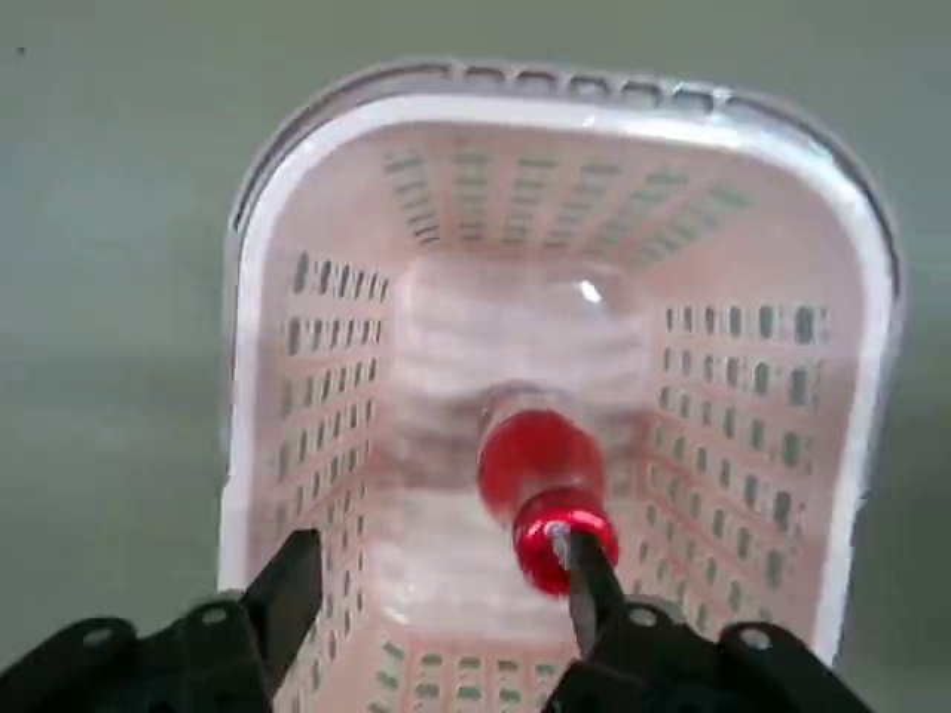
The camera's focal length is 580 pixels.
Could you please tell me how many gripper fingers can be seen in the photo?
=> There are two gripper fingers in view.
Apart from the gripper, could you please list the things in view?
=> A pale pink plastic basket and a red bottle-like object inside it are in view on a grey-green surface.
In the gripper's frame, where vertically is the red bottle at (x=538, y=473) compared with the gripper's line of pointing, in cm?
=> 1.3 centimetres up
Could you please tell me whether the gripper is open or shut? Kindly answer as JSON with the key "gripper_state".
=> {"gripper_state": "open"}
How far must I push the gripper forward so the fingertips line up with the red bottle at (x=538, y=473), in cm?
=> 2.8 centimetres
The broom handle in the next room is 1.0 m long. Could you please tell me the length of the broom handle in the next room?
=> The broom handle is 1.0 m long.
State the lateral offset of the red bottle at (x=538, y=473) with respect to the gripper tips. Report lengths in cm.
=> 2.7 centimetres to the right
